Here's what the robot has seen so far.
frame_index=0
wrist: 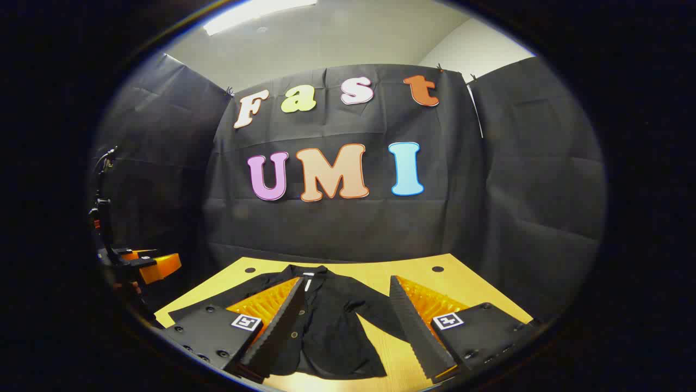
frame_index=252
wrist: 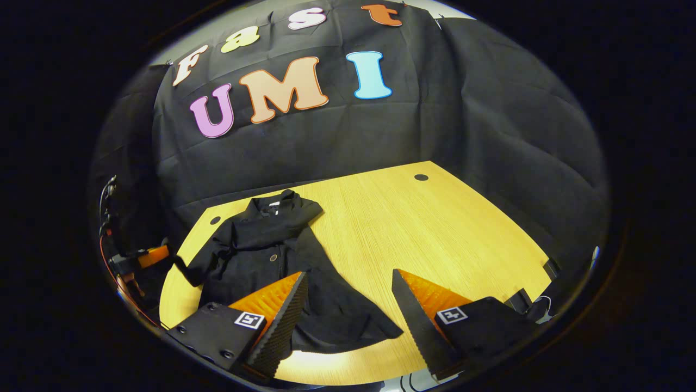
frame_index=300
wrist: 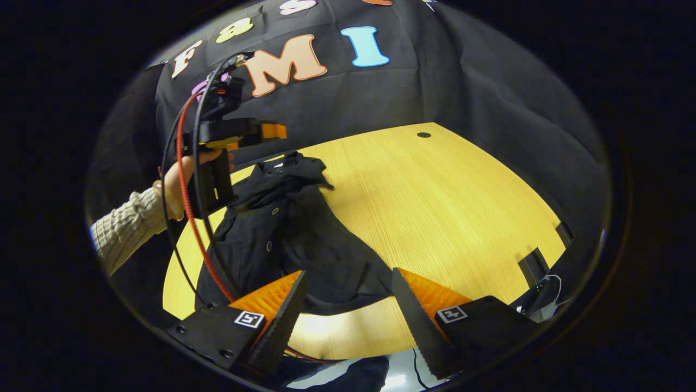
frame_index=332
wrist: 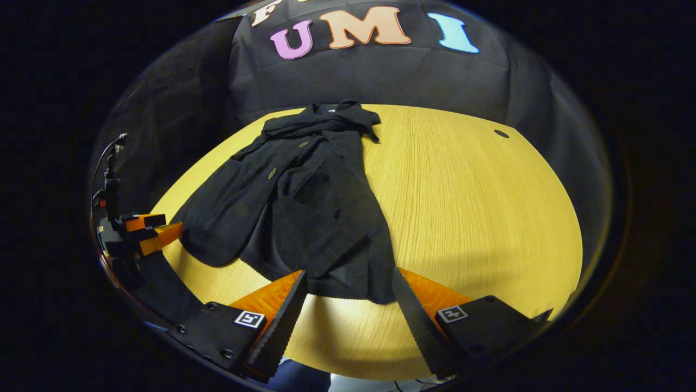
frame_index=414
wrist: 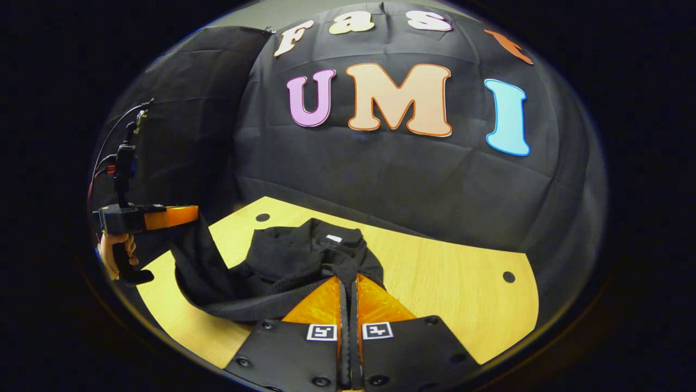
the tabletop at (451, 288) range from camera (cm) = 32.4
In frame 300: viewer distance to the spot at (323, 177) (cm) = 48.8
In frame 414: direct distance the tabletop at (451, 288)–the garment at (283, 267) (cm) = 39.6
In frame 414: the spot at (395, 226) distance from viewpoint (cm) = 67.0
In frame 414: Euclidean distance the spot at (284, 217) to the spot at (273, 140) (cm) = 51.2
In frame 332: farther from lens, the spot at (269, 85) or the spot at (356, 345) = spot at (269, 85)
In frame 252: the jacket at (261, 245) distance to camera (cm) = 42.9
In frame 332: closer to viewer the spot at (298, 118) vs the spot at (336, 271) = spot at (336, 271)
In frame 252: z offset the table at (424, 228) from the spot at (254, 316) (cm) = 34.3
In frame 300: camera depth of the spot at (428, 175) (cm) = 41.0
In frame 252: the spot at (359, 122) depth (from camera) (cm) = 67.9
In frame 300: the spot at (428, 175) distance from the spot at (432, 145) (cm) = 20.9
